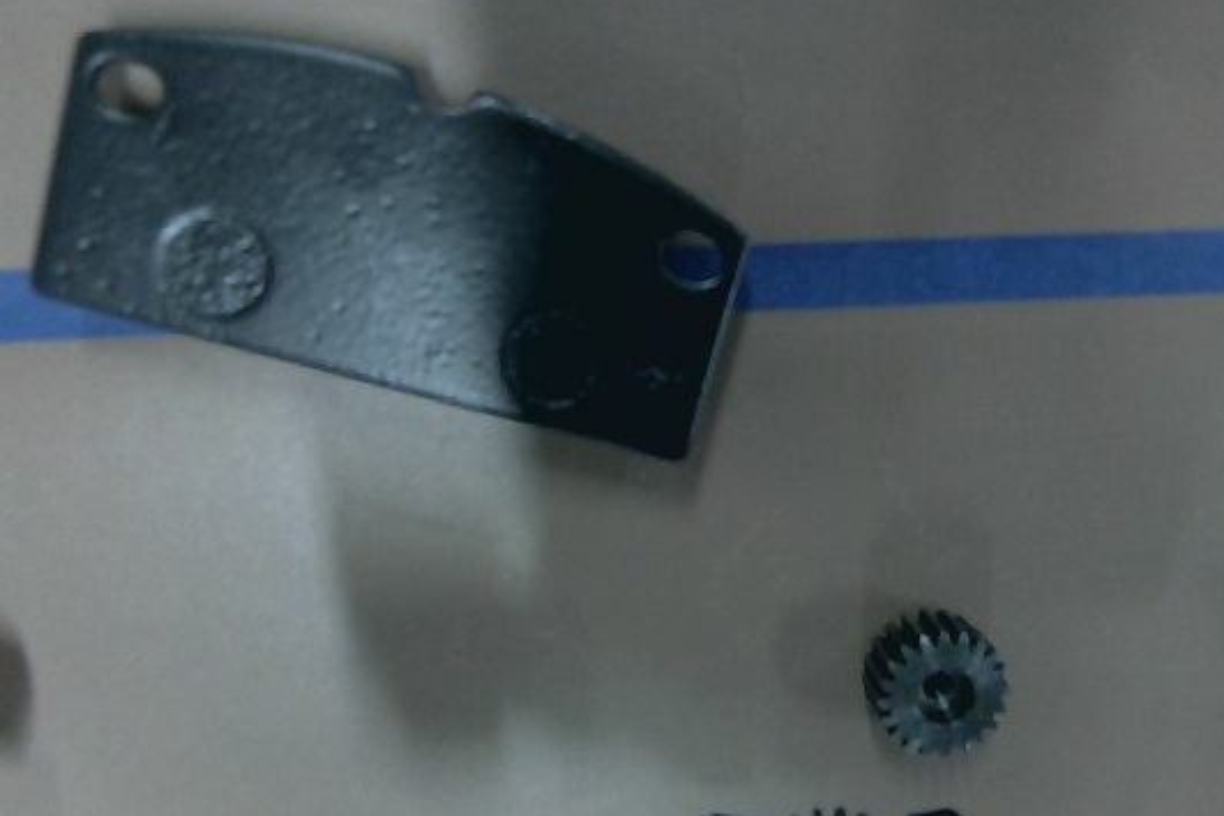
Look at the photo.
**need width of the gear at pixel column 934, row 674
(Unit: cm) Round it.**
2 centimeters.

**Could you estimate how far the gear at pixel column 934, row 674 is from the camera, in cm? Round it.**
17 centimeters.

